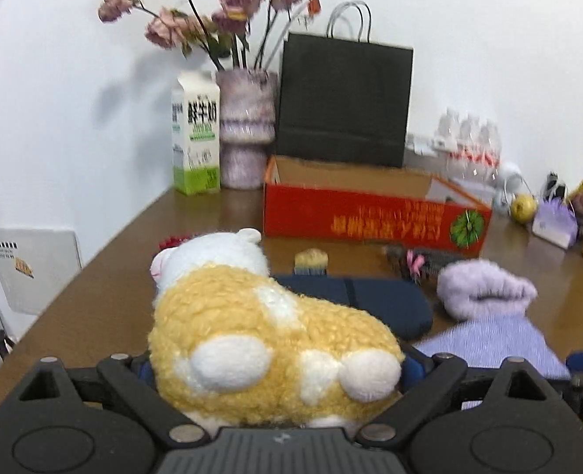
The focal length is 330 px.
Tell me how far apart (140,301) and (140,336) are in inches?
2.02

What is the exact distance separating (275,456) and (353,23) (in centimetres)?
78.5

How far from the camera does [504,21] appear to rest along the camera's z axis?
1.926 feet

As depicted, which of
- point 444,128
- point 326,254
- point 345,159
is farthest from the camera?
point 444,128

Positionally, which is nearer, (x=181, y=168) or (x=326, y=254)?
(x=326, y=254)

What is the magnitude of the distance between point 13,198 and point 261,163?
2.569 ft

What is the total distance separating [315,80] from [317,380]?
0.595 m

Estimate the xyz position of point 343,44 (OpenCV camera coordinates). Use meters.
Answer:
(0.100, -0.371, 0.547)

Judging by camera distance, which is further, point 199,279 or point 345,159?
point 345,159

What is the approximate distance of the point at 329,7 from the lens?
60.1cm

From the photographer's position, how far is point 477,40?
617 millimetres

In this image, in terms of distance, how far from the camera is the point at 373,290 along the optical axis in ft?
0.842

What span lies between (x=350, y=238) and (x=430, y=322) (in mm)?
199

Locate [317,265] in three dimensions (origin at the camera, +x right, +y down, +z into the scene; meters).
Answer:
(0.027, 0.030, 0.342)

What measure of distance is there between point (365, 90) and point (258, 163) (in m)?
0.255

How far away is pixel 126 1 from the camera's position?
423mm

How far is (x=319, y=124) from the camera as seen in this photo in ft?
1.972

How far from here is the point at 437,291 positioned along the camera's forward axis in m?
0.285

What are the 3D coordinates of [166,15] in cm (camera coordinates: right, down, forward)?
(-19.5, -36.1, 41.0)

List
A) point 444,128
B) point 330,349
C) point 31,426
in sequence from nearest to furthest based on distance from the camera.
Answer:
point 31,426 → point 330,349 → point 444,128

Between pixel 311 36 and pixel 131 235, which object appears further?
pixel 311 36

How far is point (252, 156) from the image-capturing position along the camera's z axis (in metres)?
0.621

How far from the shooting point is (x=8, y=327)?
2.933 feet
